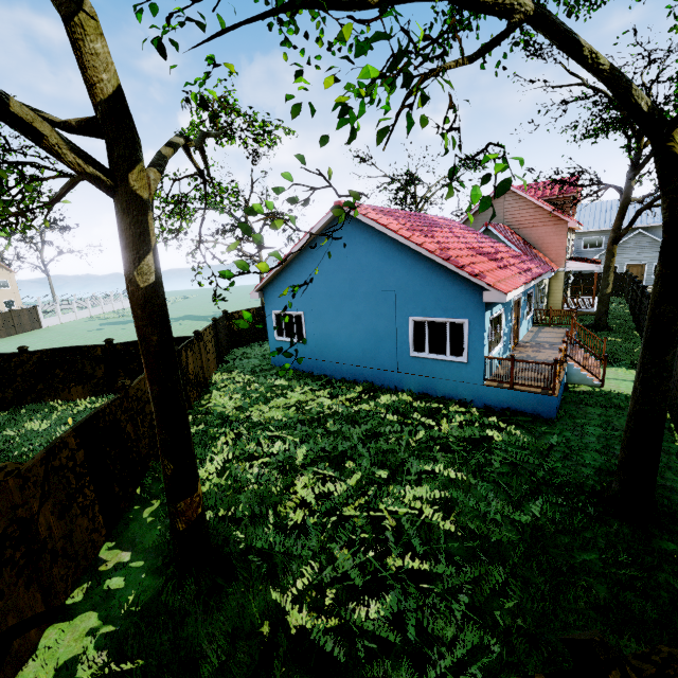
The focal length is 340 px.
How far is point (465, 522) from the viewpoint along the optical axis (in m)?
6.25

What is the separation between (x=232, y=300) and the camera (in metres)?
56.7

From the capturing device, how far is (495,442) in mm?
8695

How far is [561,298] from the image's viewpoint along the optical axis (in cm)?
2412

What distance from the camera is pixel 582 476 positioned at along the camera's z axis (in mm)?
7418

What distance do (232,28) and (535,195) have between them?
26472 millimetres

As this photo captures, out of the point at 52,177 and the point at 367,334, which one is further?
the point at 367,334

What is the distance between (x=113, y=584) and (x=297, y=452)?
13.9 ft

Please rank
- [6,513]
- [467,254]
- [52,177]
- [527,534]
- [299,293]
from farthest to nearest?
[299,293], [467,254], [527,534], [52,177], [6,513]

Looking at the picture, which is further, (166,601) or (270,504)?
(270,504)

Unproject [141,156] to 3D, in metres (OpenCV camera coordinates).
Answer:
(-2.44, -2.26, 4.18)

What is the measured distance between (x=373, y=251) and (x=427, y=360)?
14.1 ft

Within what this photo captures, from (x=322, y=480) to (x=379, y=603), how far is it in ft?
10.6

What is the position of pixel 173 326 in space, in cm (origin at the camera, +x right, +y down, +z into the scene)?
(-1562, -115, 3194)

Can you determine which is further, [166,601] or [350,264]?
[350,264]

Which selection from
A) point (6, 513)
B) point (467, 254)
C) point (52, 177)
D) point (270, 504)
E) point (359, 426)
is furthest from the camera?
point (467, 254)

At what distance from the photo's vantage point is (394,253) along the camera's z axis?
1162cm

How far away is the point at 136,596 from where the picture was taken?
214 inches

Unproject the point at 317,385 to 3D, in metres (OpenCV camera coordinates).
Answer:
(-0.91, 1.94, 14.25)

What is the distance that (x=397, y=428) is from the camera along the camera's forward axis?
9.78 m

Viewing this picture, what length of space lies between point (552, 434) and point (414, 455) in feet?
12.7

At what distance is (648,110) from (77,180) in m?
8.17

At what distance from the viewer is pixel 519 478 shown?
727 cm
